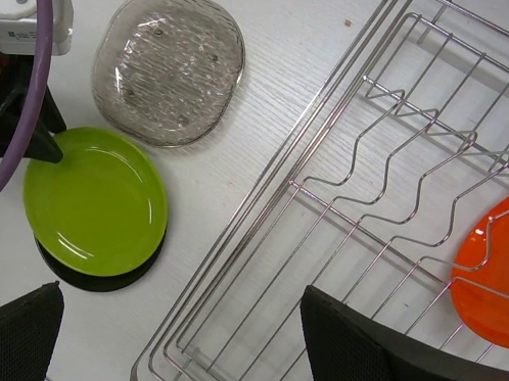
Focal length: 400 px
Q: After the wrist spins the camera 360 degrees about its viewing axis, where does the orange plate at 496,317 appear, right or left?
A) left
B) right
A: B) right
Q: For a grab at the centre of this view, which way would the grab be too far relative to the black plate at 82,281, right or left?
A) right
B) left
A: A) right
